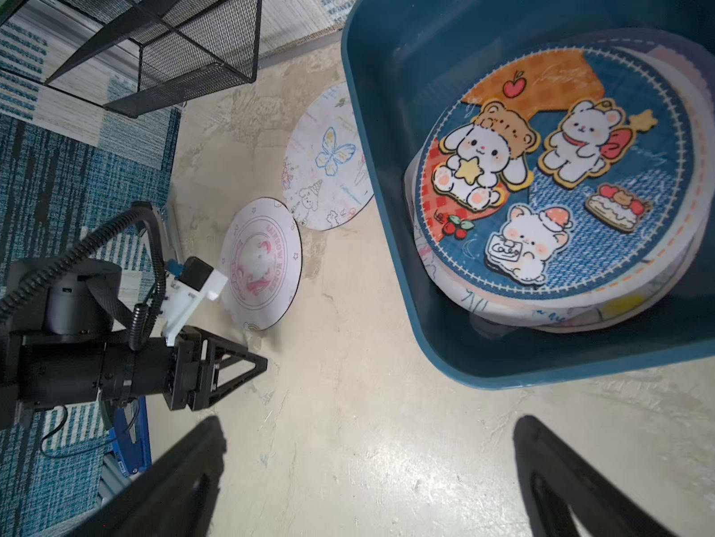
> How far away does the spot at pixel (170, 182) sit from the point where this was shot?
That's 63.0 cm.
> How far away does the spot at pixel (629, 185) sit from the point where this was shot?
That's 19.1 cm.
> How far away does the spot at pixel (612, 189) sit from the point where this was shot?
That's 19.5 cm.
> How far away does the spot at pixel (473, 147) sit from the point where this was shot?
That's 24.8 cm.
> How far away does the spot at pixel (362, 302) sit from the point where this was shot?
That's 34.5 cm.
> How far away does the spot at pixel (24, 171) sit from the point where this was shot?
That's 52.4 cm.
